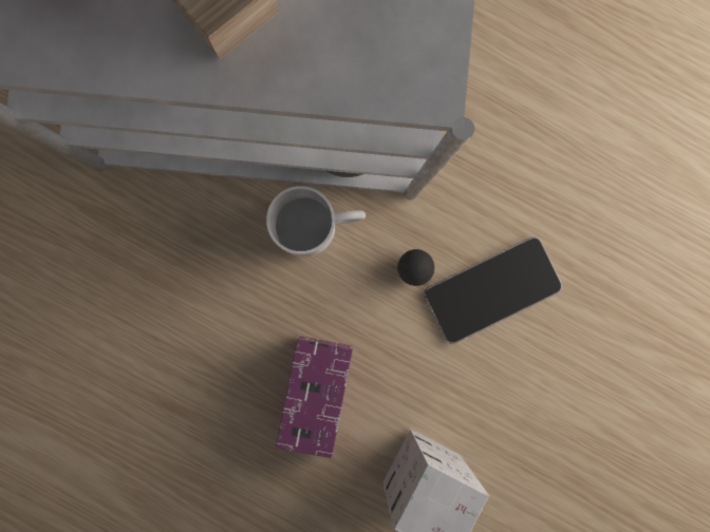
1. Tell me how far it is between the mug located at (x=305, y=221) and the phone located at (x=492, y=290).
24.6 cm
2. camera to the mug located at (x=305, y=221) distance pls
105.6 cm
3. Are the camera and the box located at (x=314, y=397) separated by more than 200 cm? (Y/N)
N
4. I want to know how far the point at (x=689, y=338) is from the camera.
106.6 cm
